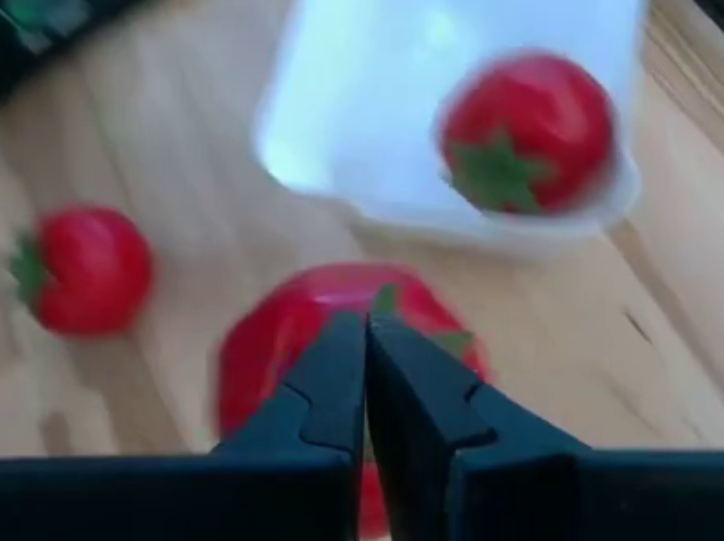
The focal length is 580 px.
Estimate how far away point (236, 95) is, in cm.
34.3
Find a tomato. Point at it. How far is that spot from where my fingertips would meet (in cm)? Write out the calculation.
Where the fingertips would meet: pixel (372, 333), depth ≈ 10.9 cm
Tomato: pixel (526, 125), depth ≈ 21.4 cm
Ahead = object depth − fingertip depth = 21.4 − 10.9 = 10.5 cm
Right of the fingertips ≈ 6.7 cm
Down from the fingertips ≈ -5.9 cm
Straight-line distance = √(ahead² + right² + down²) = √(10.5² + 6.7² + (-5.9)²) = 13.8 cm
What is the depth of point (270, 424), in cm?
6.3
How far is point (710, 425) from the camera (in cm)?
22.9
